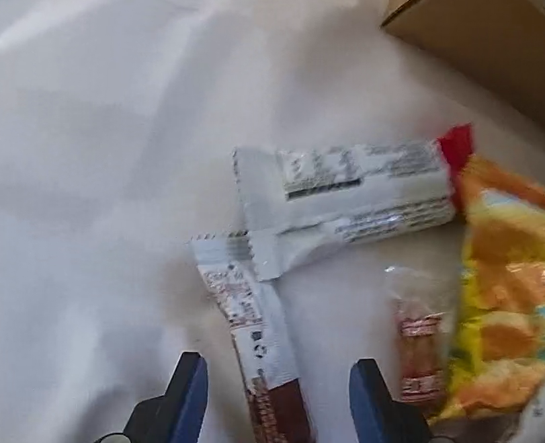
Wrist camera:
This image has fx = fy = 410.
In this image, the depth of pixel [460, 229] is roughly 16.4 centimeters.
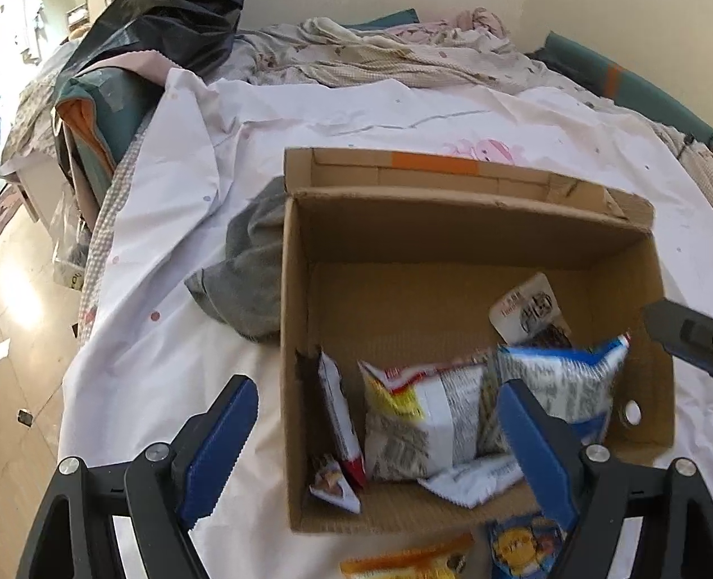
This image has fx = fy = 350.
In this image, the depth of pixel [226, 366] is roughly 28.1 centimeters.
